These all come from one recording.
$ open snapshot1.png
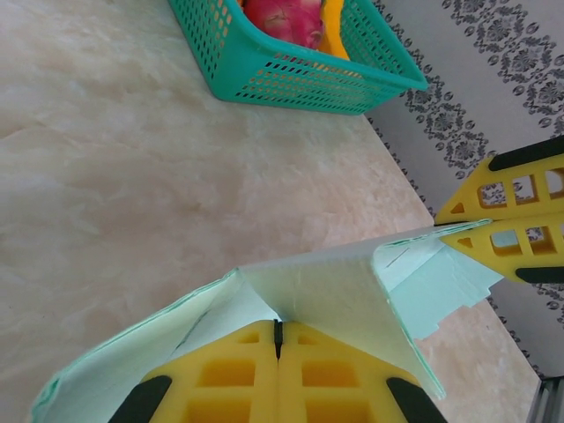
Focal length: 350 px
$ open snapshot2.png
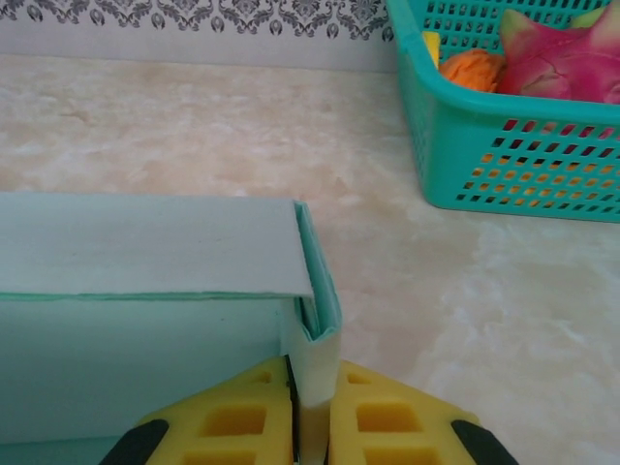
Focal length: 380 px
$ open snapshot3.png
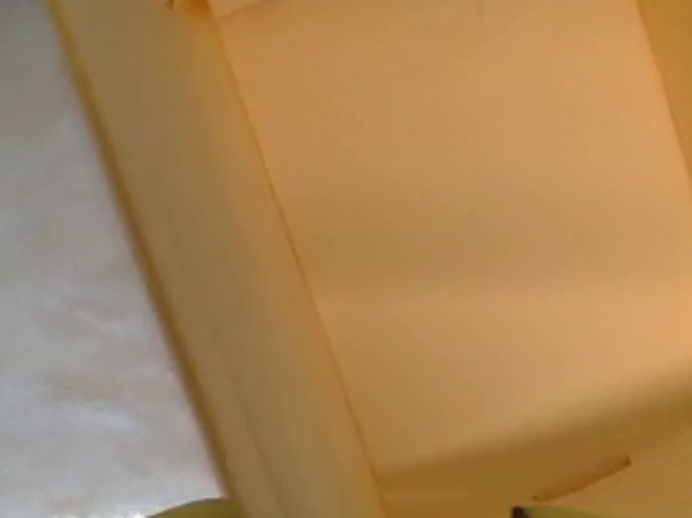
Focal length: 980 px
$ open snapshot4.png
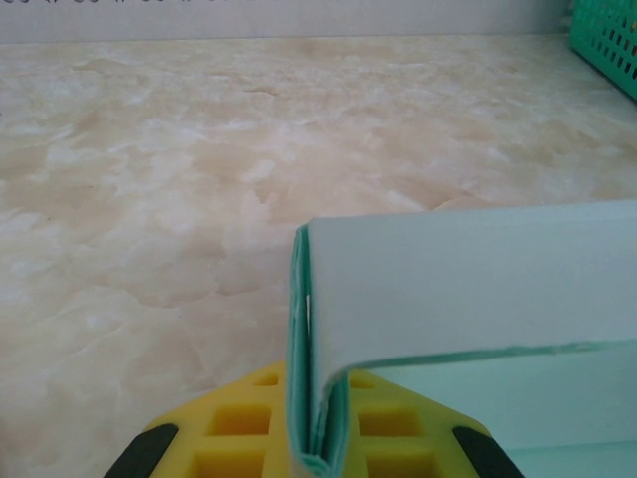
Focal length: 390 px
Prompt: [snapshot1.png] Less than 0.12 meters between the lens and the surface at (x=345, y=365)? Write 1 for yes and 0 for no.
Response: 1

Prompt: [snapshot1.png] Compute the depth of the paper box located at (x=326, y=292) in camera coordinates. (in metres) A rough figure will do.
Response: about 0.09 meters

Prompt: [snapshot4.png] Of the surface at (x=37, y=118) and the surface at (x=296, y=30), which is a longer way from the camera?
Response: the surface at (x=296, y=30)

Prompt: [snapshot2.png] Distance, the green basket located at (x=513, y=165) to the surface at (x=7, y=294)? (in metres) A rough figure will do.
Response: about 0.25 meters

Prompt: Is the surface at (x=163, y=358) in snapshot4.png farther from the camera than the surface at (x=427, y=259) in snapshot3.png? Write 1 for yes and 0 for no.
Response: 0

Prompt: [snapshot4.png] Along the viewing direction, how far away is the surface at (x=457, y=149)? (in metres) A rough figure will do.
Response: about 0.26 meters

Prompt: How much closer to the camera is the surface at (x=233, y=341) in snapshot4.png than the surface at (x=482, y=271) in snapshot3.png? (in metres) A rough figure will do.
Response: 0.07 meters

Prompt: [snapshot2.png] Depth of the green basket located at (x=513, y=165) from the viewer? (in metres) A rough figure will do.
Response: about 0.23 meters

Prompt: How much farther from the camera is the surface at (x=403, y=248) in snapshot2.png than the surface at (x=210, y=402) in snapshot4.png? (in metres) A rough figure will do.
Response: 0.18 meters

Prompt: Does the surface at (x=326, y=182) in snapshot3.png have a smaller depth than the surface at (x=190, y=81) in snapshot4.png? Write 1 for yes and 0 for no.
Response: 1

